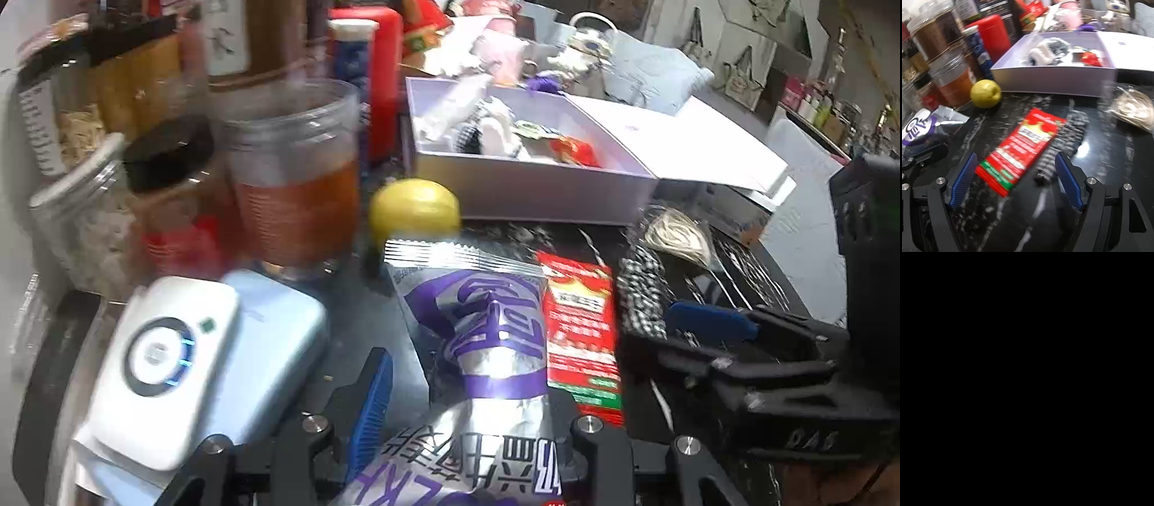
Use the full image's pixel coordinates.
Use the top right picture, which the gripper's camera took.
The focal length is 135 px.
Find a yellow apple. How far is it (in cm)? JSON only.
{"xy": [986, 93], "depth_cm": 22.3}
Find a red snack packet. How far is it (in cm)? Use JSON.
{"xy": [1020, 147], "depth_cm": 17.3}
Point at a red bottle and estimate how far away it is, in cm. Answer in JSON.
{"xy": [994, 37], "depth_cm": 28.5}
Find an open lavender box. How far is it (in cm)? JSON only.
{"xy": [1053, 77], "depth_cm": 20.8}
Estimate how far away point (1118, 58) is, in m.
0.159
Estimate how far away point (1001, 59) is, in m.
0.274
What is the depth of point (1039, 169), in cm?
13.6
